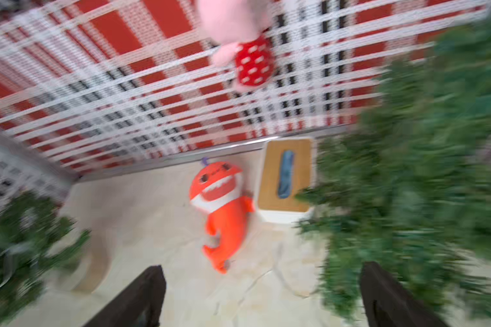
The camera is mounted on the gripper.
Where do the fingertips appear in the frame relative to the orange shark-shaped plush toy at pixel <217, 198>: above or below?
Below.
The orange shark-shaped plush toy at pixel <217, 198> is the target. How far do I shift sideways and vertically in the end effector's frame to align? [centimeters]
Left 9.4cm, down 19.1cm.
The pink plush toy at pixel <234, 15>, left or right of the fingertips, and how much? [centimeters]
Left 3.8cm.
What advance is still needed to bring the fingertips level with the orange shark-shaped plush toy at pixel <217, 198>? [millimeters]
321mm.
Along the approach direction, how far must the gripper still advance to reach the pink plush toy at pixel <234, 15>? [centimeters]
29.4cm.
